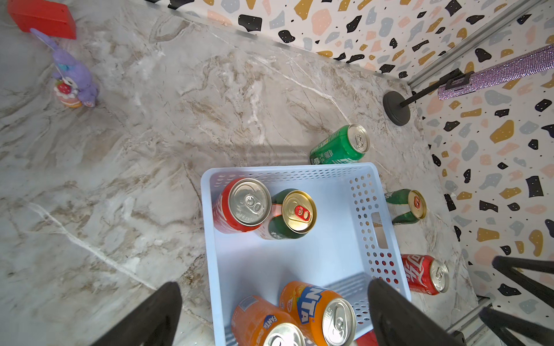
I'm about to grab the red can near [426, 269]. How wide is it? Answer in centimeters.
7.4 cm.
Quick one: depth of the orange can near [262, 326]? Answer in centimeters.
21.6 cm.
What's the real length of the bright green can near [345, 147], longest dimension? Answer in centimeters.
10.9 cm.
Compute the depth of the red can near [426, 269] in camera coordinates. Answer in centimeters.
34.7 cm.
